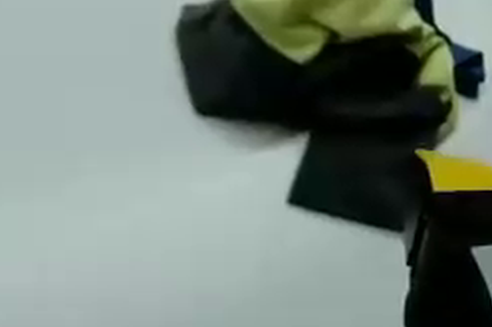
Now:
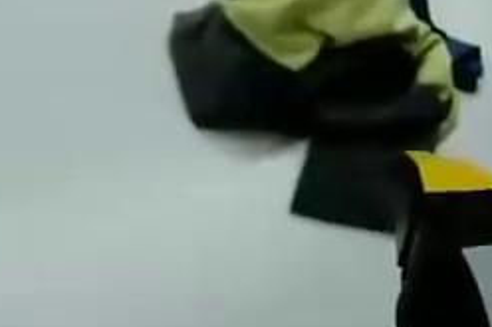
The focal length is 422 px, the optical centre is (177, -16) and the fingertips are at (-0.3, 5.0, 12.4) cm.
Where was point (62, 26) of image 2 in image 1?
[71, 14]
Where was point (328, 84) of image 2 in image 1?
[332, 78]
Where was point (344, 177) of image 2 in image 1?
[346, 171]
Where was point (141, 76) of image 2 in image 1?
[147, 64]
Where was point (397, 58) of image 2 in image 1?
[401, 57]
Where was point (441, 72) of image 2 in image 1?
[443, 74]
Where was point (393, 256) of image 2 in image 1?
[402, 255]
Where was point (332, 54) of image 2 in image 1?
[337, 49]
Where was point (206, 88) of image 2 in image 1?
[211, 77]
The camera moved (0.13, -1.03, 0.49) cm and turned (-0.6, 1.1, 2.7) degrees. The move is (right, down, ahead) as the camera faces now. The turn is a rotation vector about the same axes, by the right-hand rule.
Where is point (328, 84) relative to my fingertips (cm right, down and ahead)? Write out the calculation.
Match in image 1: (332, 78)
Lens distortion: significant, but it mostly cancels in the depth
Corrected for the turn = (332, 78) rotated by (0.6, -1.1, -2.7) degrees = (327, 66)
Disparity in y = 66 - 84 = -18 px
Pixels from centre = 66 - (-16) = 82 px
Depth = (focal length * move down - pixels from centre * move ahead) / disparity = (422 * (-1.03) - 82 * 0.49) / (-18) = (-434.66 - 40.18) / (-18) = -474.84 / (-18) = 26.4 cm
Right of the camera ≈ 10.1 cm
Down from the camera ≈ 6.7 cm
From the fingertips = (right, down, depth) - fingertips = (10.1, 6.7, 26.4) - (-0.3, 5.0, 12.4) = (10.4, 1.7, 14.0) cm
Would the fingertips close on that exact spot? no
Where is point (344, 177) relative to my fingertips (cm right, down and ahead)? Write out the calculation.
Match in image 1: (346, 171)
Lens distortion: too large to triangulate
Depth ≈ 23.0 cm
Right of the camera ≈ 10.4 cm
Down from the camera ≈ 12.1 cm
From the fingertips = (right, down, depth) - fingertips = (10.4, 12.1, 23.0) - (-0.3, 5.0, 12.4) = (10.7, 7.1, 10.6) cm
Would the fingertips close on that exact spot? no
